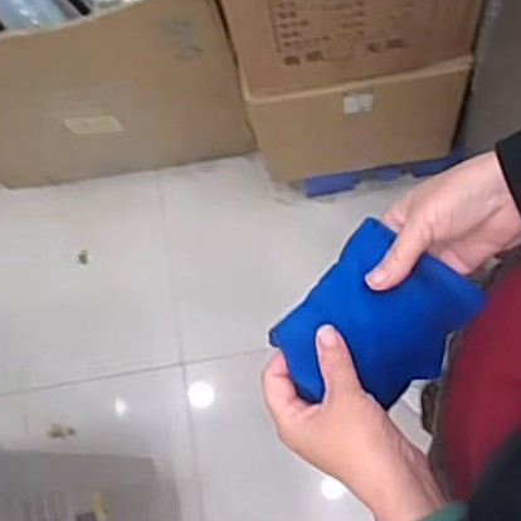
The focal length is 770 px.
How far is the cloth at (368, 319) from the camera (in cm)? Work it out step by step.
Edge pixels: (434, 259), (311, 404)
Physical size ~ 12.7 cm
Size in pixels = sqrt((434 - 311)**2 + (404 - 259)**2) = 190 px
Distance from the camera = focal length * physical size / size in pixels = 770 * 12.7 / 190 = 51.5 cm
